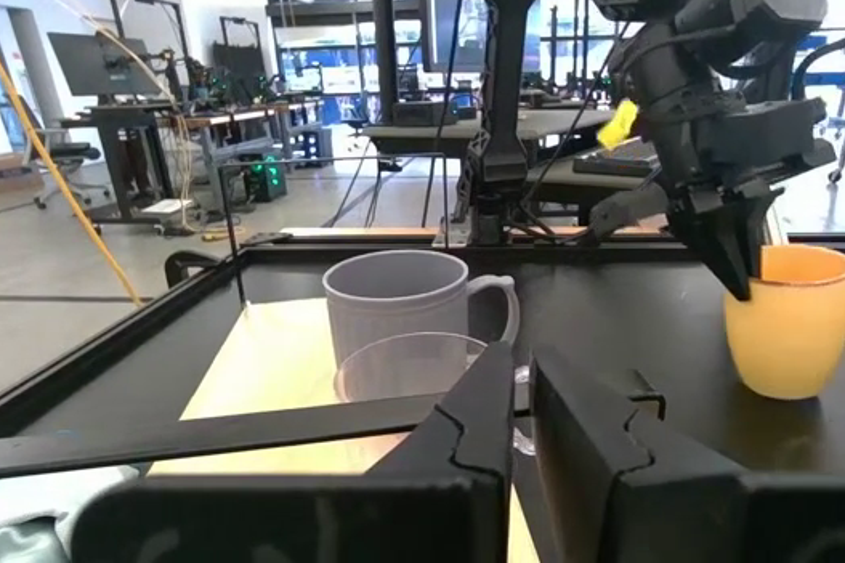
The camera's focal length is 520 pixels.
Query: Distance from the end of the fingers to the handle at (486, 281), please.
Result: around 22 cm
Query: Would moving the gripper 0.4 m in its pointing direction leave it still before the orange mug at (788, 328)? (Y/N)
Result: N
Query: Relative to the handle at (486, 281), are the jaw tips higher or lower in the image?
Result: lower
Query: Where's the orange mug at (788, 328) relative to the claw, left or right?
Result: right
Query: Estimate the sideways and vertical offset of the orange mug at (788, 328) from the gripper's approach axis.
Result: 21 cm to the right, 10 cm down
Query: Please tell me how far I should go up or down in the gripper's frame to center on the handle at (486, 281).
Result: 6 cm down
